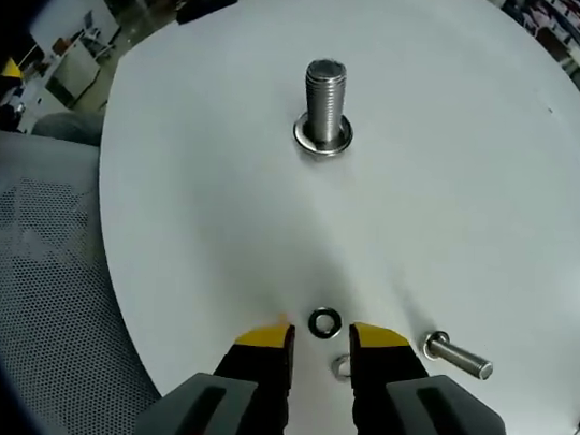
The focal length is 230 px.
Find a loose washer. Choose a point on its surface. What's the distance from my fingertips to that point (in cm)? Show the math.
Where the fingertips would meet: at (329, 317), depth ≈ 12.8 cm
Loose washer: at (324, 322), depth ≈ 12.5 cm
Ahead = object depth − fingertip depth = 12.5 − 12.8 = -0.3 cm
Right of the fingertips ≈ -0.3 cm
Down from the fingertips ≈ 0.2 cm
Straight-line distance = √(ahead² + right² + down²) = √((-0.3)² + (-0.3)² + 0.2²) = 0.5 cm
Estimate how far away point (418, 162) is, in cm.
14.6
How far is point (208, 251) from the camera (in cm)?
13.6
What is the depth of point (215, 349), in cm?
12.2
